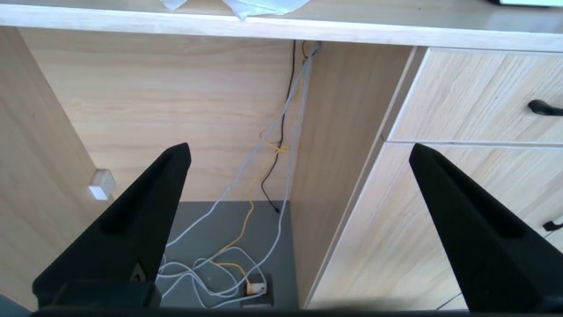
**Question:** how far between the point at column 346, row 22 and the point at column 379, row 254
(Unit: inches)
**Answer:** 18.7 in

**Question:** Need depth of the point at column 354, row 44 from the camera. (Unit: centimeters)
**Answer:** 47.1 cm

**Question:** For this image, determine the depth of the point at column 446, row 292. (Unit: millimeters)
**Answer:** 778 mm

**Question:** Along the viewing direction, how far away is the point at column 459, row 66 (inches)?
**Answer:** 12.4 in

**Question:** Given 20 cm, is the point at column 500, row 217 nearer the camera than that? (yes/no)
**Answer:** Yes

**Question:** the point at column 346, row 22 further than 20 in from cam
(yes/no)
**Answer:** No

